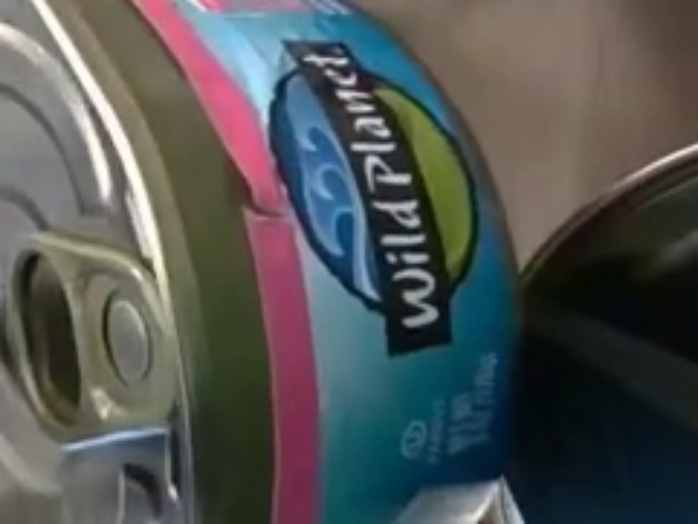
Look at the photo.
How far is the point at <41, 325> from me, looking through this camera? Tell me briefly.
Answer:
10.6 cm, roughly.
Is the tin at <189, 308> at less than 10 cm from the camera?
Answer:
yep
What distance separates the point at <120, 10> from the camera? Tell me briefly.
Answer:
9.3 cm, roughly.
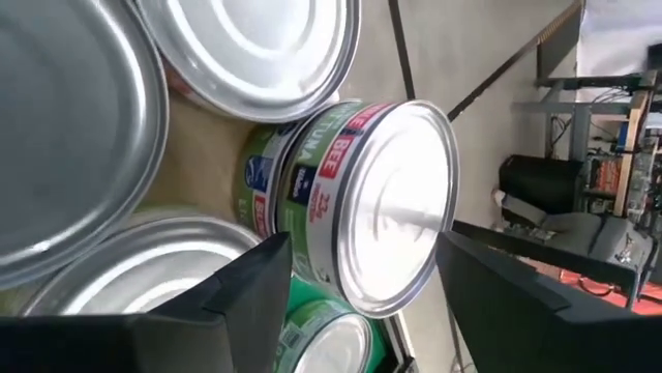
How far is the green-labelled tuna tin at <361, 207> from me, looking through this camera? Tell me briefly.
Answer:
11.1 cm, roughly.
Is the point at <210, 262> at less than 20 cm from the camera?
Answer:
yep
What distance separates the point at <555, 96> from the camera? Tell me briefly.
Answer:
294.7 cm, roughly.
